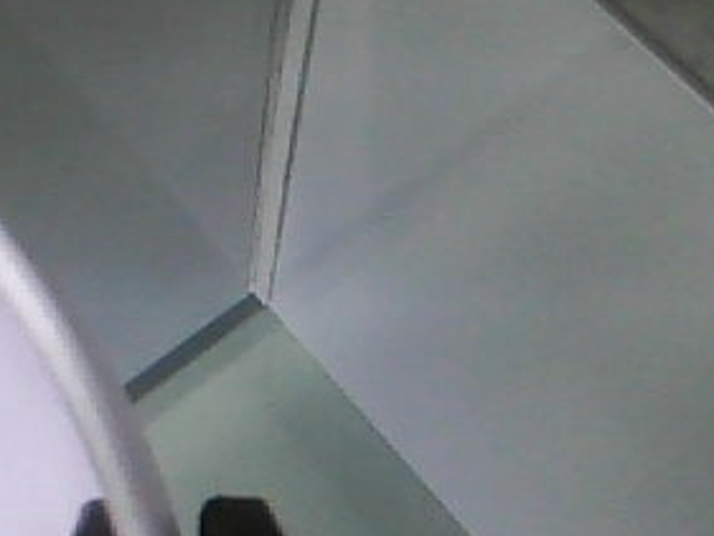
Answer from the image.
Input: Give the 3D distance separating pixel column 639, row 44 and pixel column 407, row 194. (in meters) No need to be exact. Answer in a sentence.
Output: The estimated distance from pixel column 407, row 194 to pixel column 639, row 44 is 0.29 m.
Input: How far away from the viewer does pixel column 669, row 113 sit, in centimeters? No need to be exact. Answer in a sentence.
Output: The camera is separated from pixel column 669, row 113 by 59 cm.
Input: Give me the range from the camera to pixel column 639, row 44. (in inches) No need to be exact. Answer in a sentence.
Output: Measured from the camera, pixel column 639, row 44 is 23 in away.
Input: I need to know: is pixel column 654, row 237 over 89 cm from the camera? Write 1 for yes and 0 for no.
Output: 0
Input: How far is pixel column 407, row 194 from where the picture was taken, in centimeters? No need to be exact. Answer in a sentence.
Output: The distance from the camera to pixel column 407, row 194 is 85 cm.
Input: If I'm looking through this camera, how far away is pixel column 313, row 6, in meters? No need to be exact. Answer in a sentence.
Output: Along the camera's viewing axis, pixel column 313, row 6 is 0.76 m out.
